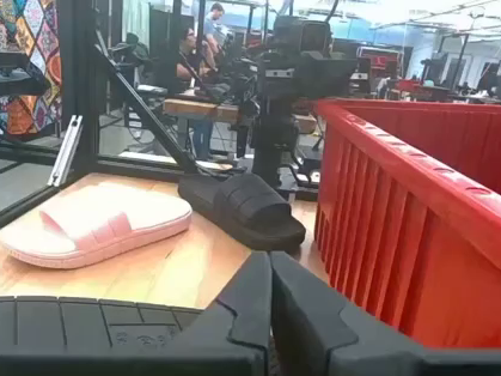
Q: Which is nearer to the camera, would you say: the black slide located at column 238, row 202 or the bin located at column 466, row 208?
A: the bin
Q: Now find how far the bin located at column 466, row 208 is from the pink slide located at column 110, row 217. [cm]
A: 39.9 centimetres
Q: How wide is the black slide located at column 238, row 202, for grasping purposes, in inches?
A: 3.8 inches
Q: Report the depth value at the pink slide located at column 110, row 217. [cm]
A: 47.3 centimetres
